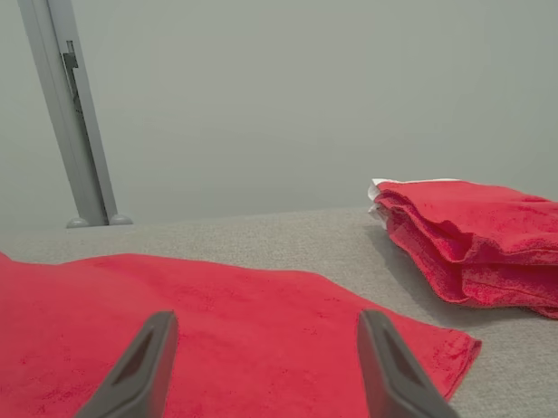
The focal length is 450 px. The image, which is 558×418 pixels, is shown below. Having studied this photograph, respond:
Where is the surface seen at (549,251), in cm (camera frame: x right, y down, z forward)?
(14.9, 2.4, 25.5)

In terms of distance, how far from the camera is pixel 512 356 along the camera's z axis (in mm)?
239

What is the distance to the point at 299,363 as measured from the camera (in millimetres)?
220

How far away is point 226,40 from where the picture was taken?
674 mm

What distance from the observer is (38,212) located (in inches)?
28.61

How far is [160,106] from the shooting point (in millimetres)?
697

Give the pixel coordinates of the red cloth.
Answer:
[41, 328]

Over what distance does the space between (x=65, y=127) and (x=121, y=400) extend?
2.305 feet

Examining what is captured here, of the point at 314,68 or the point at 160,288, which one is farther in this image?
the point at 314,68

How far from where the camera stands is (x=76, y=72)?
2.203 ft

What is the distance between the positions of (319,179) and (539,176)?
1.222 ft

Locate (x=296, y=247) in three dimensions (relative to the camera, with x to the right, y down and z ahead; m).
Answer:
(0.013, 0.031, 0.357)

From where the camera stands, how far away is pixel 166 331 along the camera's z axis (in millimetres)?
94

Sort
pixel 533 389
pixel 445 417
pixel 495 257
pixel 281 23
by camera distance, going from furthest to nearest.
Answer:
pixel 281 23
pixel 495 257
pixel 533 389
pixel 445 417

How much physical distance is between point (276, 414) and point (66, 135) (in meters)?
0.635

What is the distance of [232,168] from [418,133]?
11.82 inches

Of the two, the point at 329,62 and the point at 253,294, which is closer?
the point at 253,294

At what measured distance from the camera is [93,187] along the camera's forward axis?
0.733 meters
